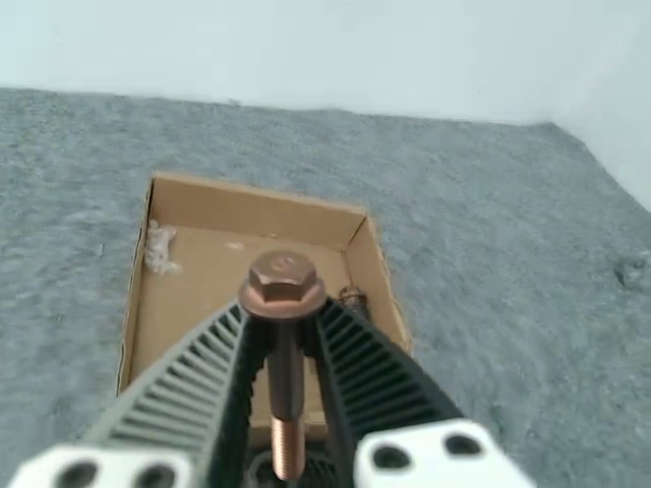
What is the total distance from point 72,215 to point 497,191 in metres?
0.414

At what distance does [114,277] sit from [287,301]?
8.39 inches

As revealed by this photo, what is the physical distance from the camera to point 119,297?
273mm

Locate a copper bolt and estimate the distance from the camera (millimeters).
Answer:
(283, 288), 102 millimeters

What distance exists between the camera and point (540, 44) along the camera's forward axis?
555 millimetres

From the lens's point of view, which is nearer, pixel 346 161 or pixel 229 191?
pixel 229 191

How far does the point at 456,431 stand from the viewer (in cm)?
7.7

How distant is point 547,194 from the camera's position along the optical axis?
0.540 metres

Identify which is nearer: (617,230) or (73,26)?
(73,26)

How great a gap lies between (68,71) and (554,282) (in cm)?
46.4

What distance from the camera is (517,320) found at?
37.4cm

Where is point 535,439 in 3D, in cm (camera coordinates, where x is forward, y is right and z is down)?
(30.0, 13.8, 12.7)

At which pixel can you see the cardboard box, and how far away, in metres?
(194, 295), 0.288 metres

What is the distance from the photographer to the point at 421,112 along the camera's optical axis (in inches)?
22.36

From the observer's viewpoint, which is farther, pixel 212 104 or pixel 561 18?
pixel 561 18

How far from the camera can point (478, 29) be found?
504 mm

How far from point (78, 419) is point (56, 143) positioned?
222 millimetres

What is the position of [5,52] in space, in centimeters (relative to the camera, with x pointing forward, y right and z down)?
(35.4, -24.7, -14.9)

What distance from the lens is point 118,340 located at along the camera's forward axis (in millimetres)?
255
